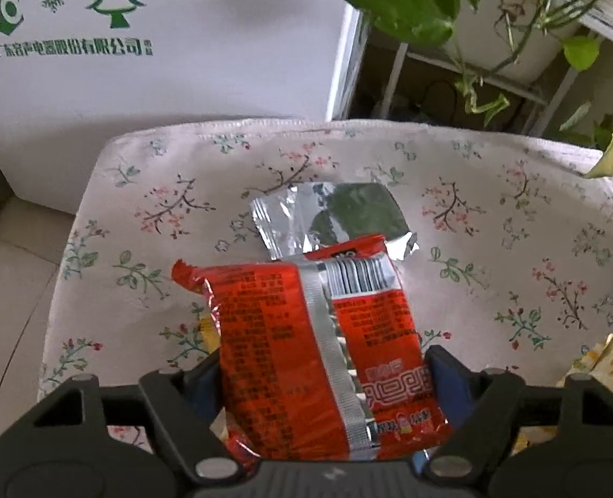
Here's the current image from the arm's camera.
Of the pair the red snack packet at (317, 341) and the silver foil packet at (333, 218), the one farther out is the silver foil packet.
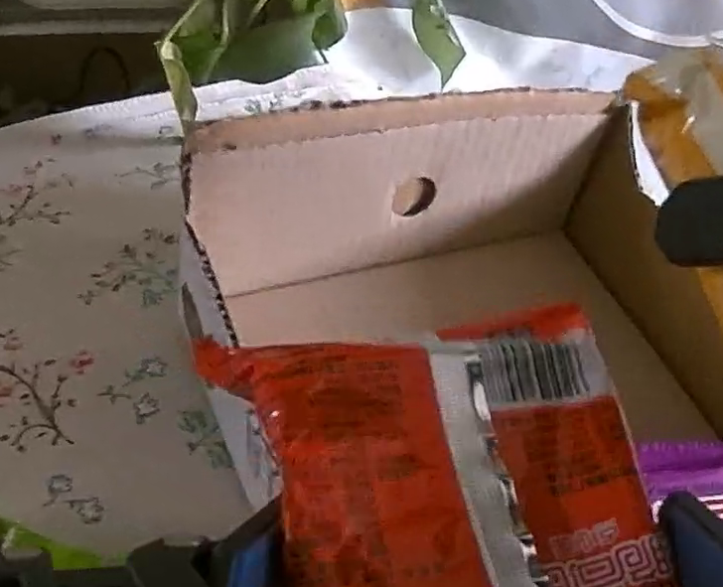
Of the pair the cardboard box at (398, 177) and the red snack packet at (449, 506), the one farther out is the cardboard box.
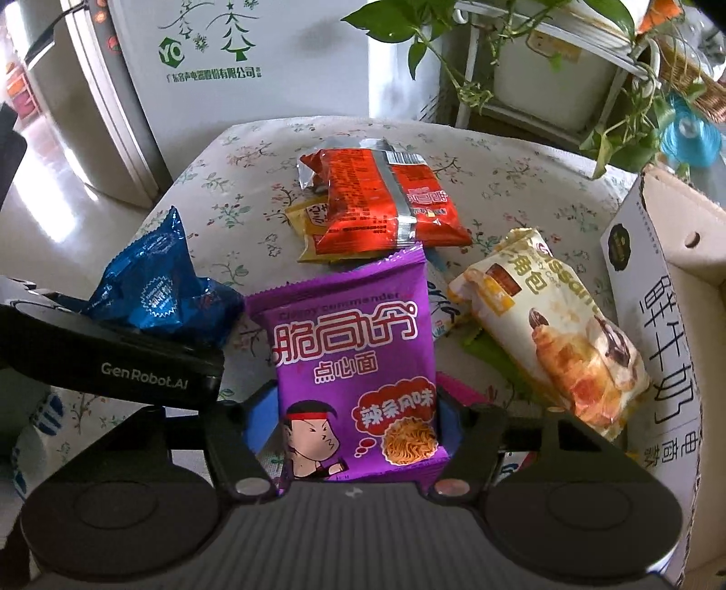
Of the pair the white appliance at (272, 55) and the croissant bag at (558, 336), the one farther out is the white appliance.
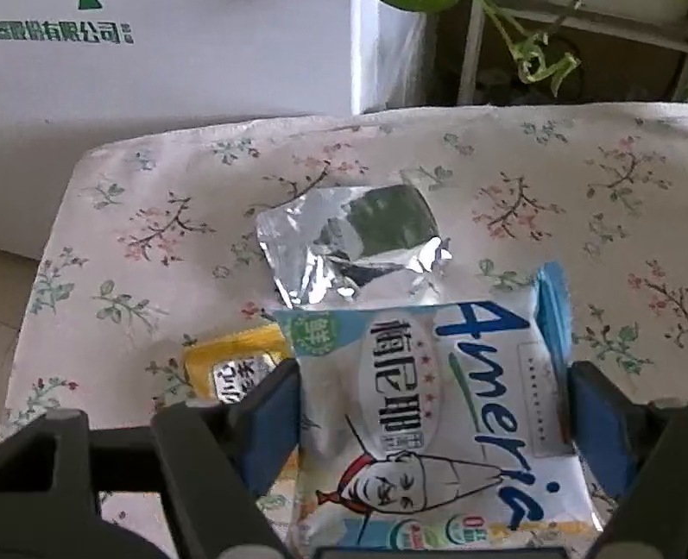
Of the pair the floral cloth at (620, 193) and the silver pouch at (353, 245), the one farther out is the floral cloth.
